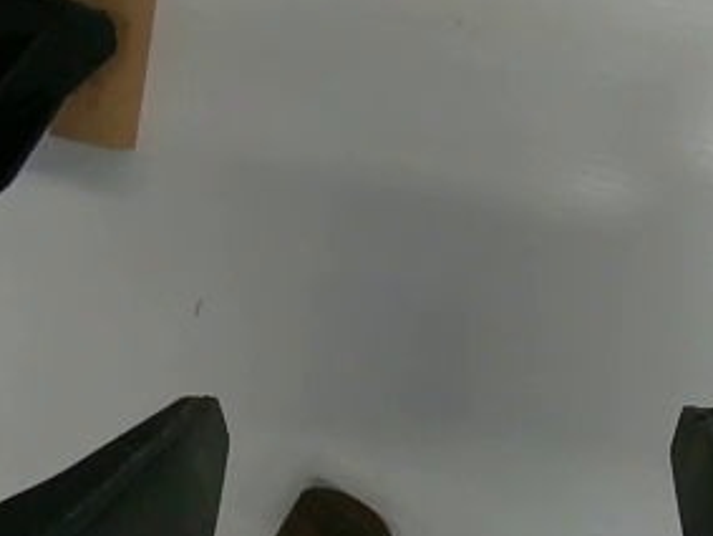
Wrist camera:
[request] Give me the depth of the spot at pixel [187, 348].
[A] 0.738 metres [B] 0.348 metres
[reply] B
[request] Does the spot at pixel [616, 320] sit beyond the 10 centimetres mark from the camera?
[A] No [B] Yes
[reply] B
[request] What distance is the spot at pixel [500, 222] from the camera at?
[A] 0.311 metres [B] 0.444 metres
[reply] A
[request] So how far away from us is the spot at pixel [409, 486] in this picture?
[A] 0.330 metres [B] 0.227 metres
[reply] A
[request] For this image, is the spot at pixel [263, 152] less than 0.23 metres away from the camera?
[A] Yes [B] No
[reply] B
